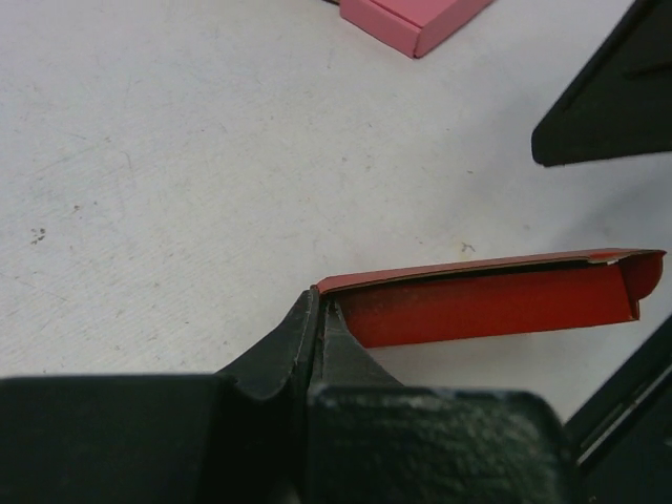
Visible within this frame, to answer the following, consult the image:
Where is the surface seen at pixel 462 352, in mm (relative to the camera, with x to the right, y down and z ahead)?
(71, 53, 229)

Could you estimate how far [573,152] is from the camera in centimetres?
14.2

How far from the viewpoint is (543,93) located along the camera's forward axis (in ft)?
1.068

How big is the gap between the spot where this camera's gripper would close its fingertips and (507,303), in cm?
7.2

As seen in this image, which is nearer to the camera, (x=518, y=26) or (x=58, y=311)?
(x=58, y=311)

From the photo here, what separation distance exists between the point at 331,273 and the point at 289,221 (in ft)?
0.146

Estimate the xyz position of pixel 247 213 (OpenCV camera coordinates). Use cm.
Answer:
(-5.5, -2.7, 26.2)

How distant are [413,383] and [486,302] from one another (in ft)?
0.268

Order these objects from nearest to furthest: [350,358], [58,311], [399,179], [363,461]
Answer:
[363,461] → [350,358] → [58,311] → [399,179]

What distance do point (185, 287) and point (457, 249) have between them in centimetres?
16.5

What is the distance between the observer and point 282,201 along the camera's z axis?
0.268 meters

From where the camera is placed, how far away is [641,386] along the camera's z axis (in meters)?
0.227

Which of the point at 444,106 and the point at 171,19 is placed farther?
the point at 171,19

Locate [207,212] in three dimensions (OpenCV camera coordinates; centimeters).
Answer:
(-8.0, -2.8, 26.1)

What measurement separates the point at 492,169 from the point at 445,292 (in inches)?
6.51

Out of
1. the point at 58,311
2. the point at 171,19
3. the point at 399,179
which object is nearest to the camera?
the point at 58,311

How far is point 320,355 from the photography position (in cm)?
9.1

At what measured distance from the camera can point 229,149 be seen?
0.934 ft

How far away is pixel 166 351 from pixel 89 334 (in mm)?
44

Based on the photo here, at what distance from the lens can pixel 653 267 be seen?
152 mm

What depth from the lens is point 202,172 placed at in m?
0.275

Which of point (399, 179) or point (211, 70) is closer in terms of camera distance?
point (399, 179)

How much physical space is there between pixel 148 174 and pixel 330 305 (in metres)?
0.199

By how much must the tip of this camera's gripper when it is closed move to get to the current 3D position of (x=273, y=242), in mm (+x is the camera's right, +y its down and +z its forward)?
(-32, -26, 104)

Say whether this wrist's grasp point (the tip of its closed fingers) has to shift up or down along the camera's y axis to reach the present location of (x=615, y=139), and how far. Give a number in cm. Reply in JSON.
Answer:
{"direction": "up", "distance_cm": 5.5}

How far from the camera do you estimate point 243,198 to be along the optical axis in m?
0.267

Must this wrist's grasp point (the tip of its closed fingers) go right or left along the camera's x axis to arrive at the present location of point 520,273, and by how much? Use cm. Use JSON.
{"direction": "right", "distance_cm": 7.7}
